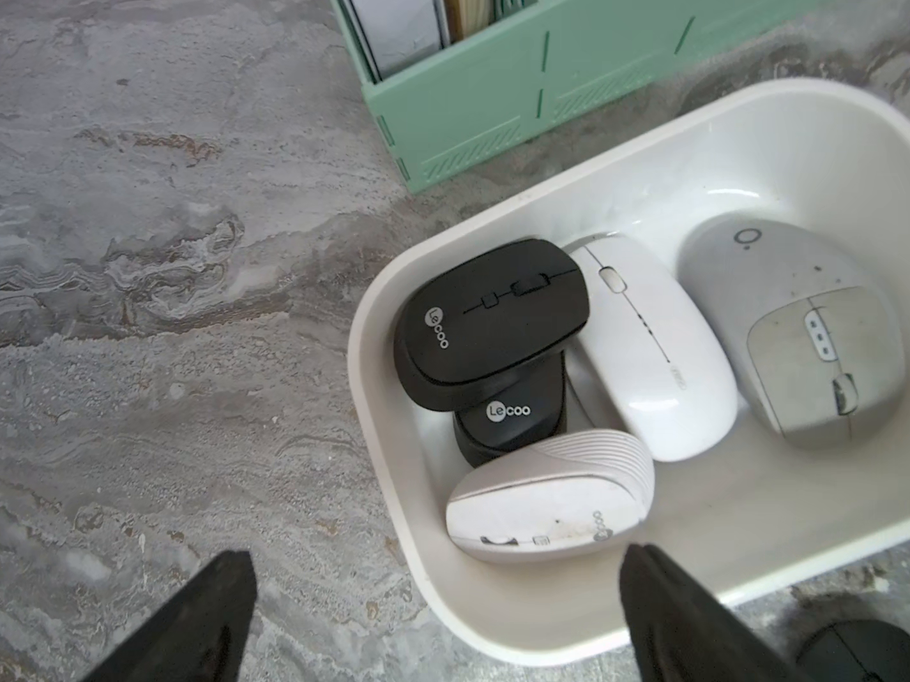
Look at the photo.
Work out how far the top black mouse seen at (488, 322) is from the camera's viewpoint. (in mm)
190

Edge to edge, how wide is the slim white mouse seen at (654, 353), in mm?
58

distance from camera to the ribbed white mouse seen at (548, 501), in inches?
7.1

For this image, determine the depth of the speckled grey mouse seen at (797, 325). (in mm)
182

